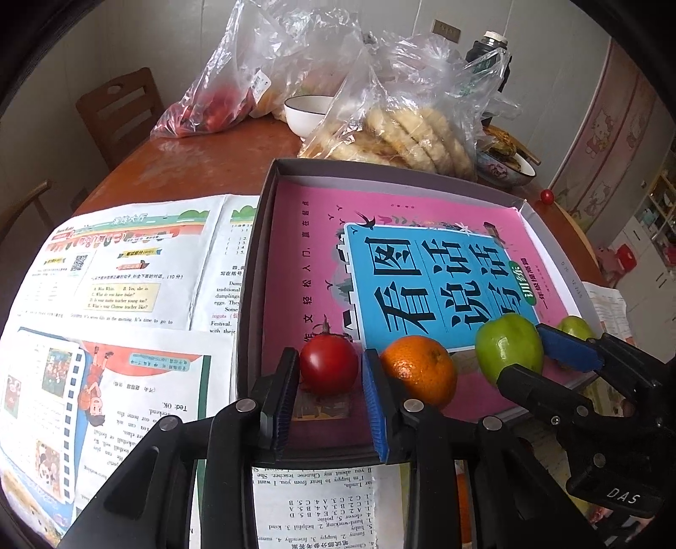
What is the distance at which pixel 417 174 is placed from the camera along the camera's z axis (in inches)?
9.17

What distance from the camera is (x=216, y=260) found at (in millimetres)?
184

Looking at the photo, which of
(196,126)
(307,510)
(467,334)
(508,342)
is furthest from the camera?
(196,126)

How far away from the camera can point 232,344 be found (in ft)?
0.485

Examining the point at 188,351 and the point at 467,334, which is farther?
the point at 467,334

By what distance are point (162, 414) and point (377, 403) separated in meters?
0.121

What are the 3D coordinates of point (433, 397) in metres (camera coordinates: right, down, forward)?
(0.045, 0.048, 0.103)

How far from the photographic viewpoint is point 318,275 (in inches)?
6.86

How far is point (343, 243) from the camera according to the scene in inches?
7.69

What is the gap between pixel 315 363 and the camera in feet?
0.369

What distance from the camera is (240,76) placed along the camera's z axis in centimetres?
27.4

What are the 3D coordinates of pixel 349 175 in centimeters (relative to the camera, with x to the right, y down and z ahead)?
(1.6, -10.7, 22.9)

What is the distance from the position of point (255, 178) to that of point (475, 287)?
9.59 inches

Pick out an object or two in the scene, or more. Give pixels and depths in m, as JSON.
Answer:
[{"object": "orange", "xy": [418, 372], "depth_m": 0.106}, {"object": "red tomato", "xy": [328, 365], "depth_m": 0.112}, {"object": "white bowl", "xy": [306, 114], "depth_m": 0.264}, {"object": "grey tray", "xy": [380, 169], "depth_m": 0.228}]

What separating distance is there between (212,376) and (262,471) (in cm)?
6.1

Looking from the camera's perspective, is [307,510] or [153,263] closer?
[307,510]

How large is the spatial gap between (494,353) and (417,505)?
0.112 m

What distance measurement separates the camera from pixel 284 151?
305 mm
